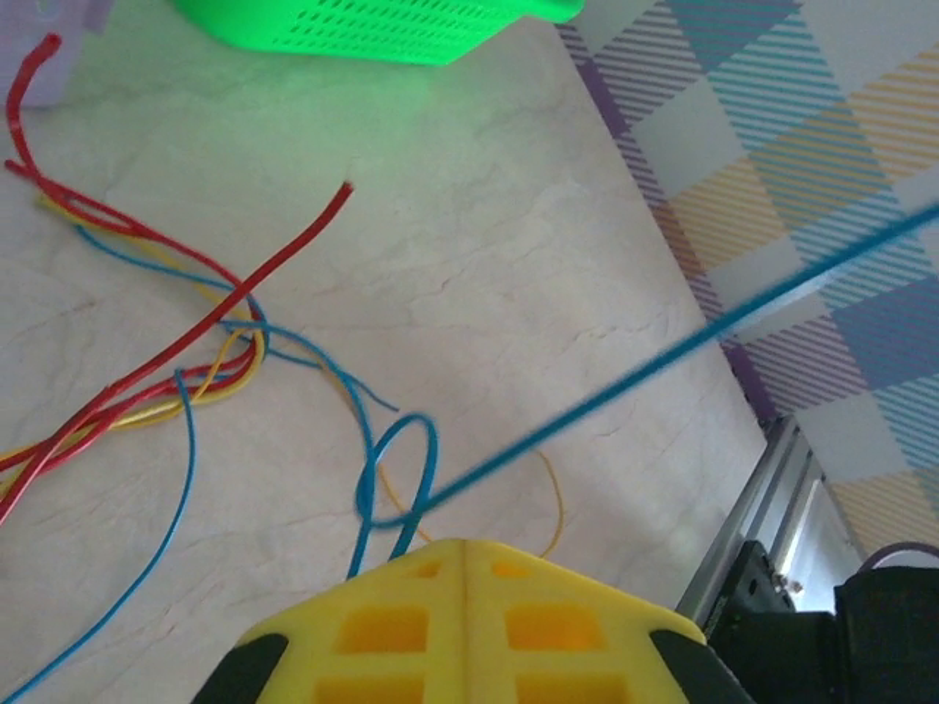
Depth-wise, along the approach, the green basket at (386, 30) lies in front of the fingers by 27.3 cm.
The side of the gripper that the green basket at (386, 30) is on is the left.
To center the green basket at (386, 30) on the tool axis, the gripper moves 3.9 cm to the left and 9.3 cm up.
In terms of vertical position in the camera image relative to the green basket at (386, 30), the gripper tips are further down.
